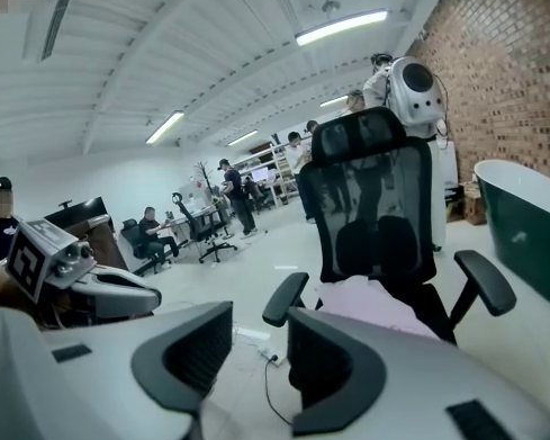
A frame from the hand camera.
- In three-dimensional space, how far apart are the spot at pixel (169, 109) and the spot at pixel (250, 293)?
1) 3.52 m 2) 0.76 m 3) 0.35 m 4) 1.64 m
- 1
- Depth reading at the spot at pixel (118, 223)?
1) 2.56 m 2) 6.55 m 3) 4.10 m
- 1
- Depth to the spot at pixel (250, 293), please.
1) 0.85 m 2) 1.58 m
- 2
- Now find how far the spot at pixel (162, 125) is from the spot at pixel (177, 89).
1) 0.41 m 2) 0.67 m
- 2
